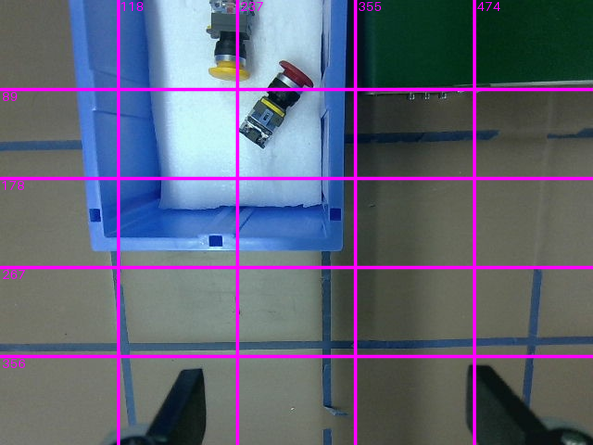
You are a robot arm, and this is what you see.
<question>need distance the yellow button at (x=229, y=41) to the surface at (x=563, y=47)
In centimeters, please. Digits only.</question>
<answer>29.9</answer>
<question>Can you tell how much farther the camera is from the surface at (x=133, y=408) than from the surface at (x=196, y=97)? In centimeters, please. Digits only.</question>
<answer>12.0</answer>
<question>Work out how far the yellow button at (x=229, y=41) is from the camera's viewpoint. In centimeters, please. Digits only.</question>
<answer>39.6</answer>
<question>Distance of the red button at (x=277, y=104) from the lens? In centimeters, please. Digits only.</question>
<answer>41.1</answer>
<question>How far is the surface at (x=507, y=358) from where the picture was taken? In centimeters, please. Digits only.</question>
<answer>52.8</answer>
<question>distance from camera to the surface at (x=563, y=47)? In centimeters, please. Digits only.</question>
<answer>38.0</answer>
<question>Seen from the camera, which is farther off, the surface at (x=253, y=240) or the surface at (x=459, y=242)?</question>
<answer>surface at (x=459, y=242)</answer>
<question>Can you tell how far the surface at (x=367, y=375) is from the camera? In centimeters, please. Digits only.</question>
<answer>53.4</answer>
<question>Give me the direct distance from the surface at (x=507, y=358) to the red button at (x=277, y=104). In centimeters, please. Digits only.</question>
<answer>40.9</answer>
